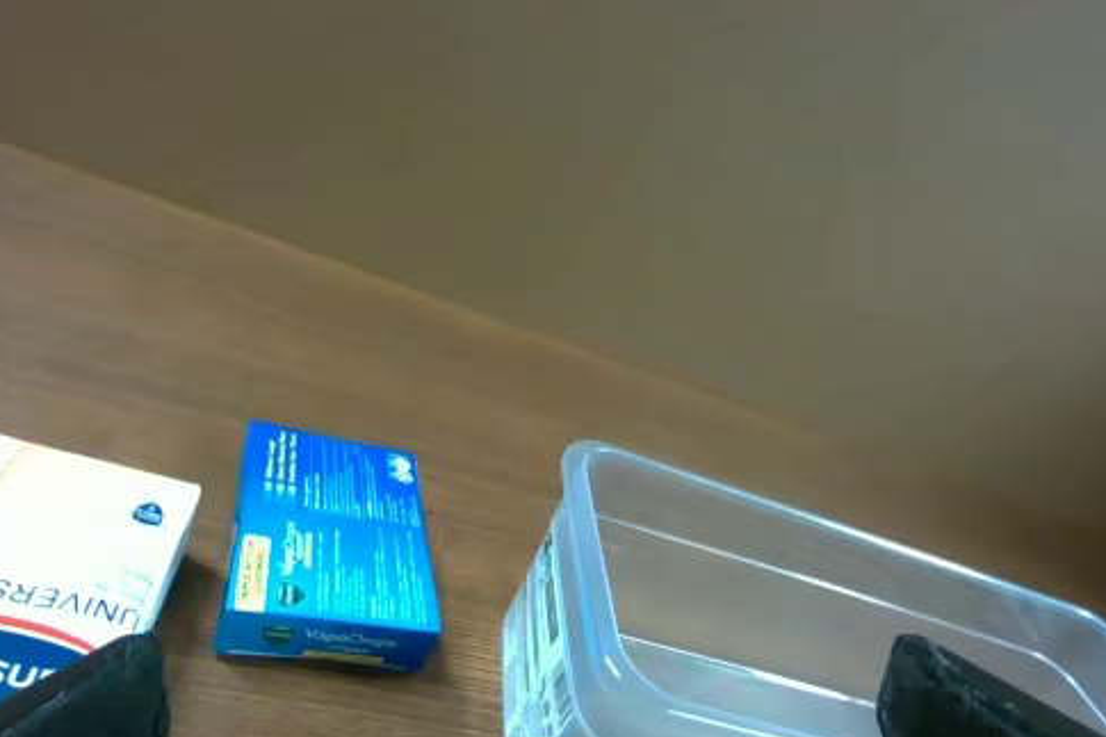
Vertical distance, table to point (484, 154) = 0.12 m.
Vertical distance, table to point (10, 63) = 0.06 m.
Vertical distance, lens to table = 0.25 m.
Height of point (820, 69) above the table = 0.27 m.
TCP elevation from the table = 0.18 m.
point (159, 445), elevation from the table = 0.00 m.
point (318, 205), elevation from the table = 0.04 m.
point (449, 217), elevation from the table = 0.07 m.
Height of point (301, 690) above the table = 0.00 m.
